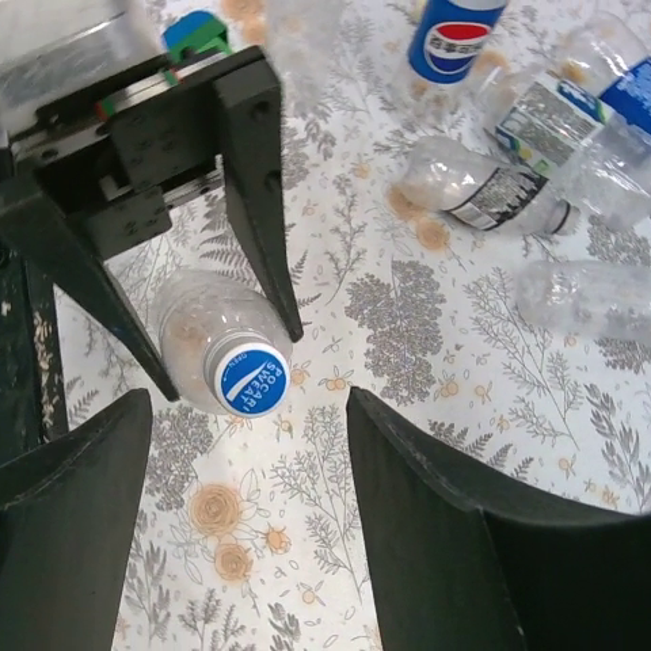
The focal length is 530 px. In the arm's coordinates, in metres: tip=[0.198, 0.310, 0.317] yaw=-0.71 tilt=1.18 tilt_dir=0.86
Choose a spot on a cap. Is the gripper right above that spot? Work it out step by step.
Cap: pixel (246, 369)
Spot straight below the gripper: (247, 425)
Gap right in the picture ≈ 0.000 m
Gap up in the picture ≈ 0.018 m
Picture right, in the arm's axes = (cos(yaw), sin(yaw)) = (cos(-0.71), sin(-0.71)) = (0.758, -0.652)
Picture up, in the arm's axes = (-sin(yaw), cos(yaw)) = (0.652, 0.758)
Move = gap right * picture right + gap up * picture up = 0.000 * (0.758, -0.652) + 0.018 * (0.652, 0.758) = (0.012, 0.014) m
Goal = tip + move = (0.198, 0.310) + (0.012, 0.014) = (0.210, 0.324) m
Distance to move = sqrt(0.012^2 + 0.014^2) = 0.018 m
Lined up (within 0.02 m)? 0.018 < 0.02, so yes
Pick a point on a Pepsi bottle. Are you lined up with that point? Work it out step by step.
Pepsi bottle: pixel (453, 30)
Spot straight below the gripper: (247, 425)
Gap right in the picture ≈ 0.157 m
Gap up in the picture ≈ 0.318 m
Picture right, in the arm's axes = (cos(yaw), sin(yaw)) = (cos(-0.71), sin(-0.71)) = (0.758, -0.652)
Picture up, in the arm's axes = (-sin(yaw), cos(yaw)) = (0.652, 0.758)
Move = gap right * picture right + gap up * picture up = 0.157 * (0.758, -0.652) + 0.318 * (0.652, 0.758) = (0.326, 0.139) m
Goal = tip + move = (0.198, 0.310) + (0.326, 0.139) = (0.524, 0.449) m
Distance to move = sqrt(0.326^2 + 0.139^2) = 0.354 m
Lined up (within 0.02 m)? 0.354 >= 0.02, so no
